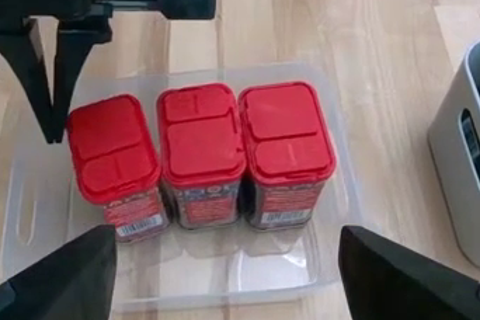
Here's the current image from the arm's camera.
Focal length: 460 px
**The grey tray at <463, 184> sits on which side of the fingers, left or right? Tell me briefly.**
The grey tray at <463, 184> lies to the gripper's right.

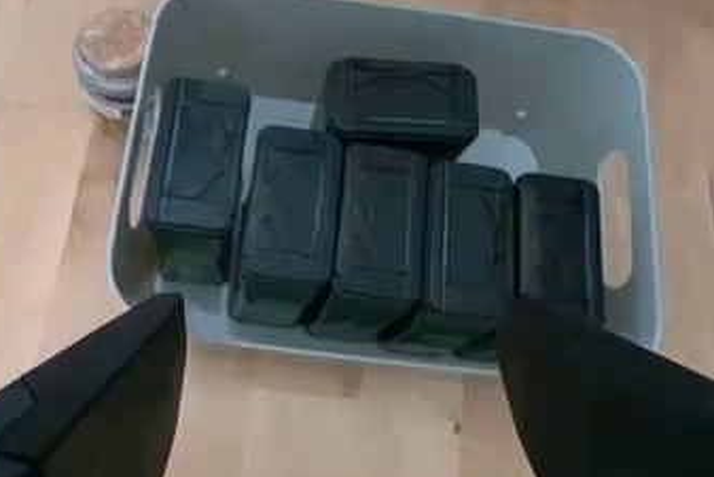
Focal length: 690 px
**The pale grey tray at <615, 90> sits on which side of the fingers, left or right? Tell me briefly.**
The pale grey tray at <615, 90> lies to the gripper's right.

